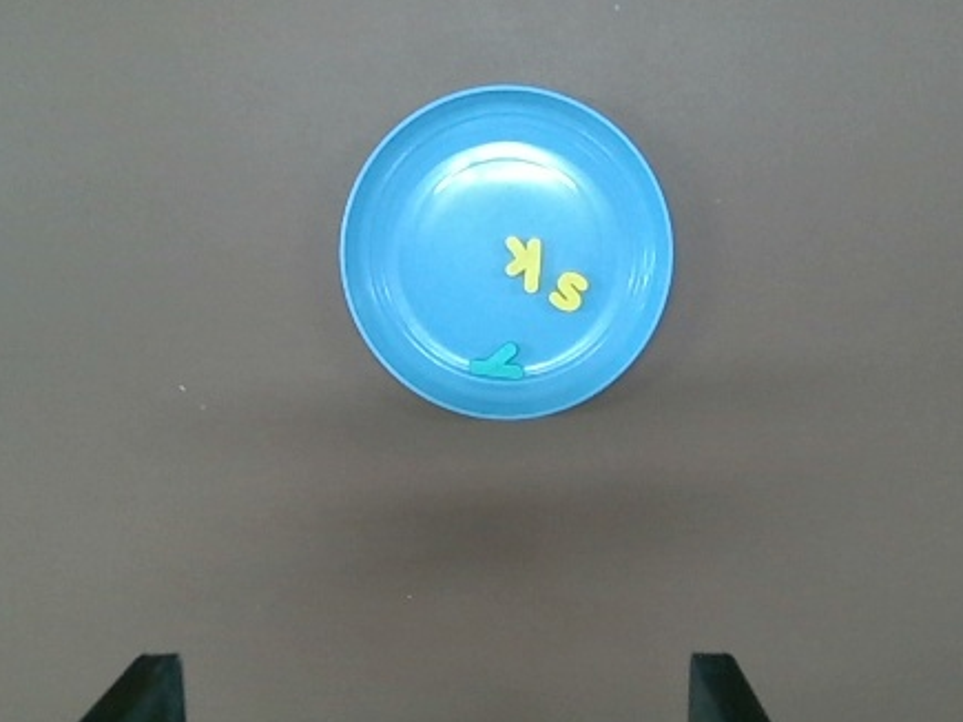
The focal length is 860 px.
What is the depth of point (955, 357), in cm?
53.4
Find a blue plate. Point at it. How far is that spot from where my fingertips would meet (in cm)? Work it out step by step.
Where the fingertips would meet: at (440, 672), depth ≈ 16.4 cm
Blue plate: at (503, 240), depth ≈ 52.4 cm
Ahead = object depth − fingertip depth = 52.4 − 16.4 = 36.0 cm
Right of the fingertips ≈ 1.6 cm
Down from the fingertips ≈ -12.8 cm
Total distance = √(ahead² + right² + down²) = √(36.0² + 1.6² + (-12.8)²) = 38.2 cm
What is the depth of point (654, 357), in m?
0.539
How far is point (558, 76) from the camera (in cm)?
51.4
